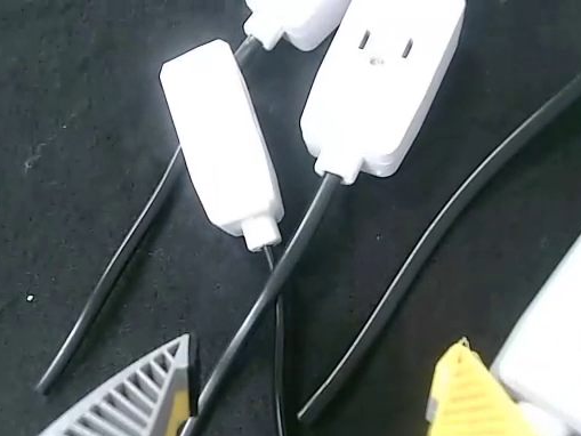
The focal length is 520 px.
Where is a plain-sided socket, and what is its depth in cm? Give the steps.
Location: (220, 143)
Opposite edges: (185, 161), (262, 136)
Apparent span = √((262 - 185)² + (161 - 136)²) = 81 px
Real span ≈ 2.2 cm
Distance = focal length · real span / apparent span = 520 · 2.2 / 81 = 14.1 cm
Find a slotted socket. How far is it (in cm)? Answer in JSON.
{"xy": [386, 81], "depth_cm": 13.9}
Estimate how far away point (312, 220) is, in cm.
14.3
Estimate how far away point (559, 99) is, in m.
0.14
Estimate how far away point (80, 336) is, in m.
0.17
